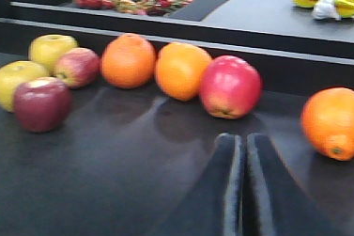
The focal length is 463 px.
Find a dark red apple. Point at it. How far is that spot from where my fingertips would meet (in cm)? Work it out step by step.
Where the fingertips would meet: pixel (246, 167), depth ≈ 12.0 cm
Dark red apple: pixel (42, 104), depth ≈ 64.5 cm
Ahead = object depth − fingertip depth = 64.5 − 12.0 = 52.5 cm
Right of the fingertips ≈ -28.2 cm
Down from the fingertips ≈ 4.3 cm
Total distance = √(ahead² + right² + down²) = √(52.5² + (-28.2)² + 4.3²) = 59.7 cm
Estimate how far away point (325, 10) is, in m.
1.168
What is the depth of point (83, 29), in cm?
90.1
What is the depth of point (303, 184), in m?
0.565
